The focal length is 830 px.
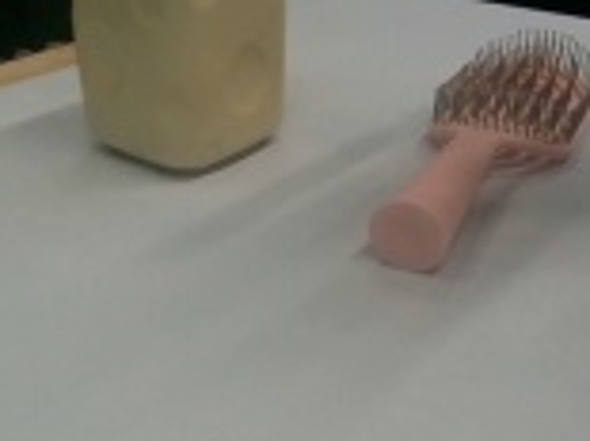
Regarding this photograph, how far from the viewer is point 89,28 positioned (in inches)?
15.09

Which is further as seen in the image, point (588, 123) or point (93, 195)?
point (588, 123)

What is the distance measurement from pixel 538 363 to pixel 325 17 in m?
0.423

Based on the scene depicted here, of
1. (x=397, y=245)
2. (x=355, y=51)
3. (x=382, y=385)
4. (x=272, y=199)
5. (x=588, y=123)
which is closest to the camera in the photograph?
(x=382, y=385)

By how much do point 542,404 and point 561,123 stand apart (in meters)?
0.197

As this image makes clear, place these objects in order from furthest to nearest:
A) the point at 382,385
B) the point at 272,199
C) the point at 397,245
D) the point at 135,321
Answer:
the point at 272,199, the point at 397,245, the point at 135,321, the point at 382,385

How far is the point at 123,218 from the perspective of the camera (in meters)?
0.360

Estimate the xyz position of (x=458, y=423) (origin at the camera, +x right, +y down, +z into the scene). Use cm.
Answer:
(4.9, 6.1, 24.9)

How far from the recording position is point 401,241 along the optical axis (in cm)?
31.9

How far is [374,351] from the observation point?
27.9 centimetres

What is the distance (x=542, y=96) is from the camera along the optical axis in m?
0.419

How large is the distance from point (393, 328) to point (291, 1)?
1.497ft

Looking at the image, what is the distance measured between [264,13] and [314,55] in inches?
6.96

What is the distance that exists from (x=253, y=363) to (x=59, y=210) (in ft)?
0.458

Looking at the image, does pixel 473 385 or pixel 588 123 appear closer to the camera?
pixel 473 385

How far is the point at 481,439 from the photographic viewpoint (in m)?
0.243

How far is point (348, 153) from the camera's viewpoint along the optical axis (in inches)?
16.65

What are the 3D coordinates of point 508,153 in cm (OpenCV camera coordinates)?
(9.9, -3.1, 39.9)

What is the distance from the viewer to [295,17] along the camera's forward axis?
25.34 inches

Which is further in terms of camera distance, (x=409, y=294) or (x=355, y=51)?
(x=355, y=51)

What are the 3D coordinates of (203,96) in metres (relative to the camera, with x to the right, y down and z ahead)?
(-0.042, -0.055, 0.374)

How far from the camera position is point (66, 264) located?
12.78 inches

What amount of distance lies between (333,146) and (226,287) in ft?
0.460
